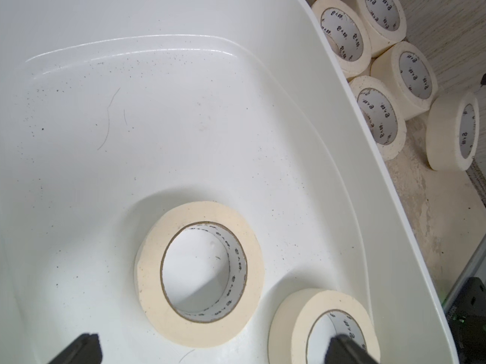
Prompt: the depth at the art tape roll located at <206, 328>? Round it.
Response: Its depth is about 0.20 meters.

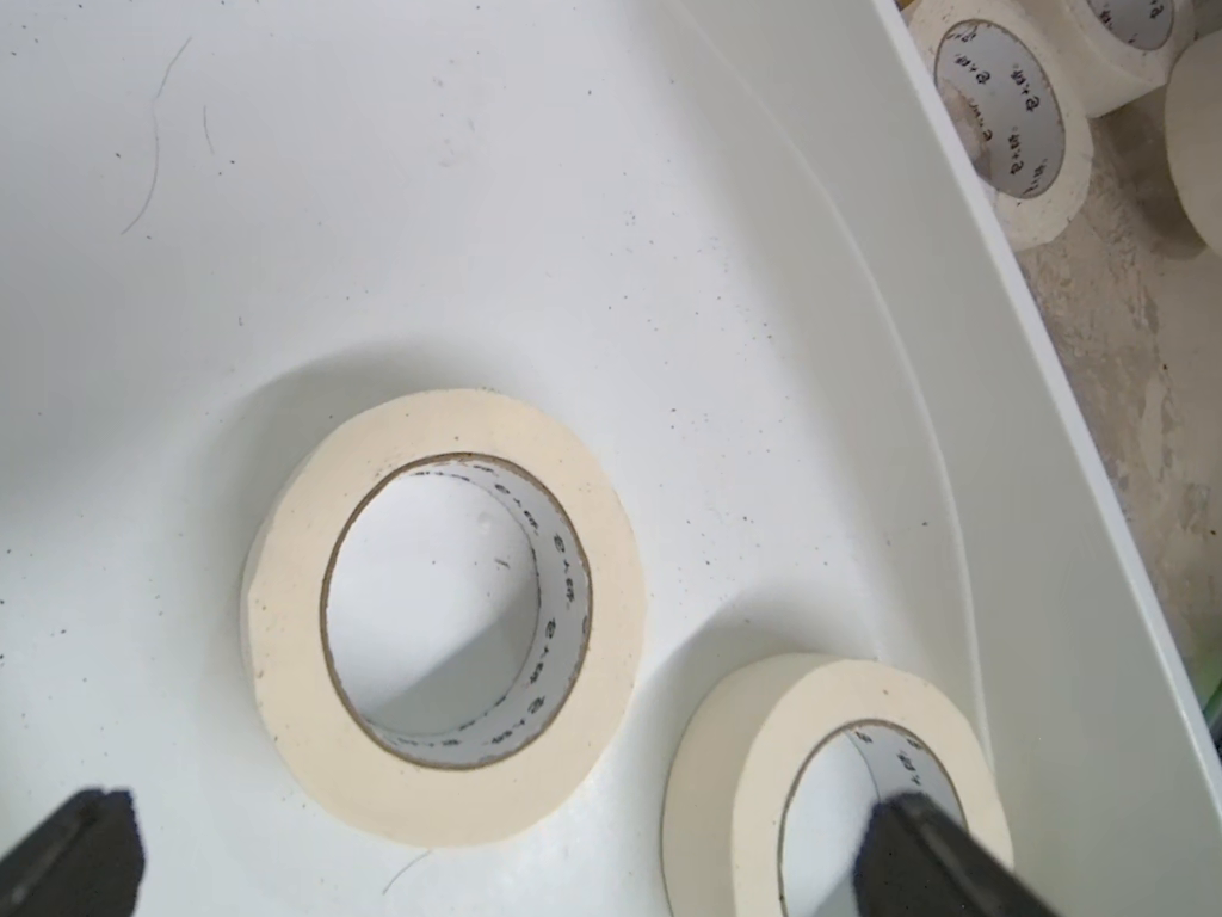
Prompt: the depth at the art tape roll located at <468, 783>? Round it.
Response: Its depth is about 0.21 meters.

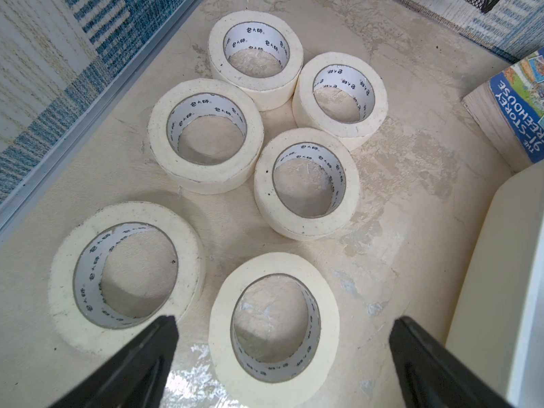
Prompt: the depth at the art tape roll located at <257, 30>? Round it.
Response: Its depth is about 0.29 meters.

